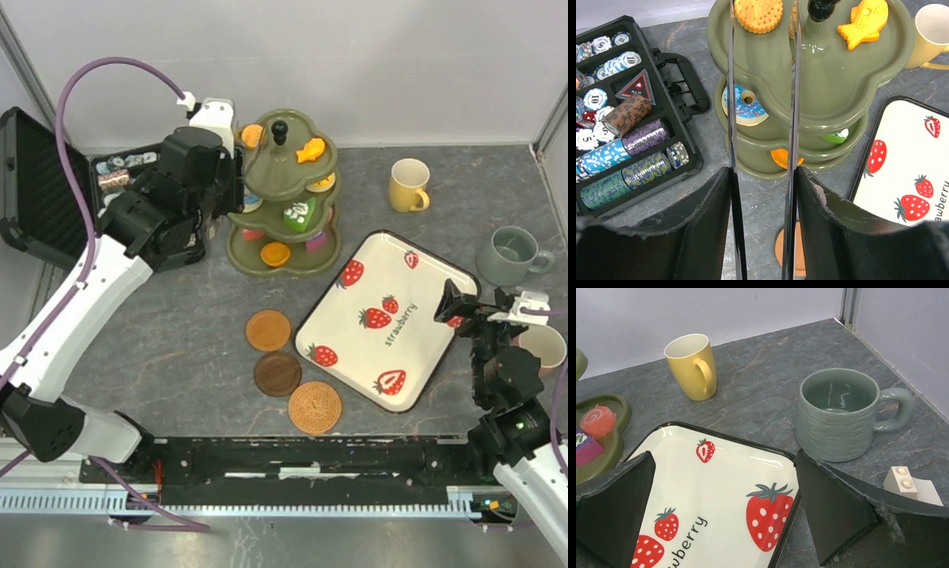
lateral move to align with the strawberry tray seen at (737, 454): Right 0.02 m
fingers to the strawberry tray seen at (737, 454) forward along the tool axis: 0.12 m
